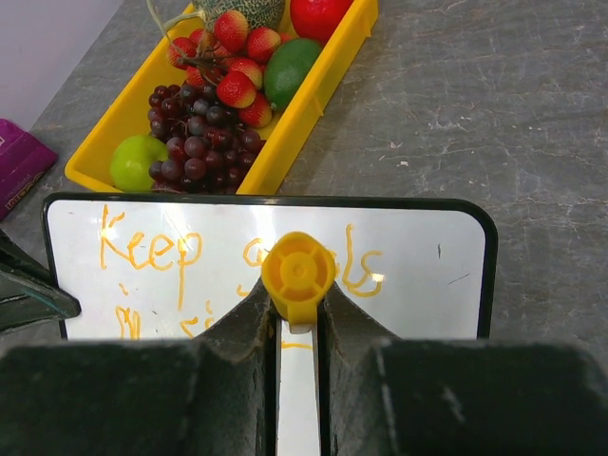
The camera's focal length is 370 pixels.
Query: Estimate the yellow-orange cap's real width, not how big it looks in the image. Reply in plain English.
Result: About 16 mm.
Query: Distance from the whiteboard at pixel (155, 268) to the yellow tray at pixel (123, 121)? Reply in plain English.
Result: My estimate is 288 mm.
Query: What's farther from the viewpoint: the whiteboard at pixel (155, 268) or the yellow tray? Reply in plain English.
Result: Probably the yellow tray.
